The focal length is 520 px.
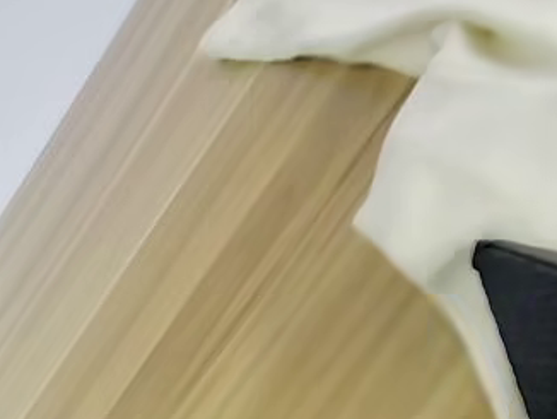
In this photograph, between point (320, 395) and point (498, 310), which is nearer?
point (498, 310)

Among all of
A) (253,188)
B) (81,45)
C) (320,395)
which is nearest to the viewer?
(320,395)

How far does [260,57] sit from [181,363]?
0.131m

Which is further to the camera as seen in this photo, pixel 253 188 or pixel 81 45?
pixel 81 45

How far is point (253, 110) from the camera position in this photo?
0.703 ft

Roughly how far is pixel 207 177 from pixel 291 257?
2.71 inches

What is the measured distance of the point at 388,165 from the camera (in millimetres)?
145

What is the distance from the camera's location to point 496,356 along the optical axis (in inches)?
4.56

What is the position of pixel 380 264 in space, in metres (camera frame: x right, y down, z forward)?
(0.027, 0.015, 0.145)

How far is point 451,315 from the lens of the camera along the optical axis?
0.126 metres

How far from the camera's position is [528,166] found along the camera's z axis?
0.125 metres

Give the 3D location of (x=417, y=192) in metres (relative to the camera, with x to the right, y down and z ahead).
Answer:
(0.035, -0.005, 0.138)

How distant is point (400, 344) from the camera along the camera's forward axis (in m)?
0.132

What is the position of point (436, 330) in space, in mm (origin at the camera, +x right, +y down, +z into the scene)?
(36, 28, 128)

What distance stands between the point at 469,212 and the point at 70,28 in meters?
0.472

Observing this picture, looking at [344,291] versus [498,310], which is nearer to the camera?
[498,310]

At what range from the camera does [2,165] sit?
0.509m

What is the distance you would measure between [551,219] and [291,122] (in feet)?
0.319

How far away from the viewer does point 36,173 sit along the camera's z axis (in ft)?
1.588

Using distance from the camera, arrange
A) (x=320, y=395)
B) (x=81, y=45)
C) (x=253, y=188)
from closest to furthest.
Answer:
(x=320, y=395)
(x=253, y=188)
(x=81, y=45)

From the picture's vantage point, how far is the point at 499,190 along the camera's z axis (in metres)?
0.127

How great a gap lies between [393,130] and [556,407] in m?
0.085

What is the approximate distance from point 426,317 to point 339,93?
0.278 ft
